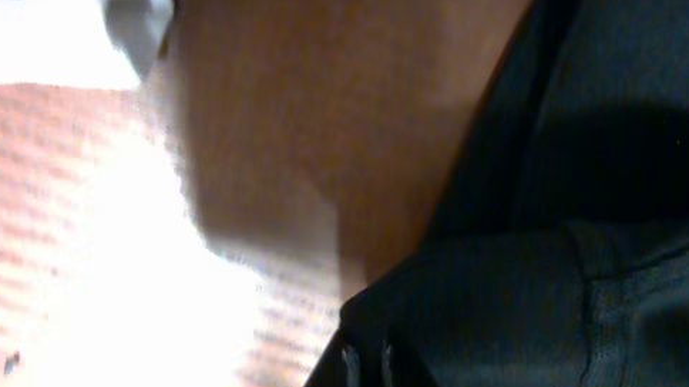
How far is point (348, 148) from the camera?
0.369 feet

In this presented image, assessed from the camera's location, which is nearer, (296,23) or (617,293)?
(296,23)

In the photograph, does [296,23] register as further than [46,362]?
No

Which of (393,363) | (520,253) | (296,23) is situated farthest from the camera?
(520,253)

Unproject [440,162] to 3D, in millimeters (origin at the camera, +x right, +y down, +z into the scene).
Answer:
(25, -8, 116)

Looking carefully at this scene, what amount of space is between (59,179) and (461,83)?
9.6 cm

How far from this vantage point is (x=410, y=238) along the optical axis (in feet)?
0.404

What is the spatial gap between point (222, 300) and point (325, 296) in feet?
0.088

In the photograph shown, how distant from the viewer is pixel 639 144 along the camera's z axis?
4.72 inches

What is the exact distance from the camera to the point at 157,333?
125 millimetres

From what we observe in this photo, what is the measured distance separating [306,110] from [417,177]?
0.033 metres

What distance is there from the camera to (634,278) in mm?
125

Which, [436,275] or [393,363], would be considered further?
[436,275]

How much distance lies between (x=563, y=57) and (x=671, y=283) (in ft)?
0.244

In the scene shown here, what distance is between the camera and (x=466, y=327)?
0.403 feet

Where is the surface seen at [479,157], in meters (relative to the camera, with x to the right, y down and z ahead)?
(0.034, -0.009, 0.116)

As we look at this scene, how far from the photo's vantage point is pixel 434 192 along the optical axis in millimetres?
119

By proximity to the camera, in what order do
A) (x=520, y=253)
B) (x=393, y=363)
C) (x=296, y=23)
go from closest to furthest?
1. (x=393, y=363)
2. (x=296, y=23)
3. (x=520, y=253)

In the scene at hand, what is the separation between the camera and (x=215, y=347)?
12.8 centimetres

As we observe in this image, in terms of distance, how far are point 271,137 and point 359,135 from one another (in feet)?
0.068

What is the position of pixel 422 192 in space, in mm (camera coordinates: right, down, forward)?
(20, 0, 119)

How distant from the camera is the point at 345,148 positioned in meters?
0.112

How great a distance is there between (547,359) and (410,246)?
0.052 metres
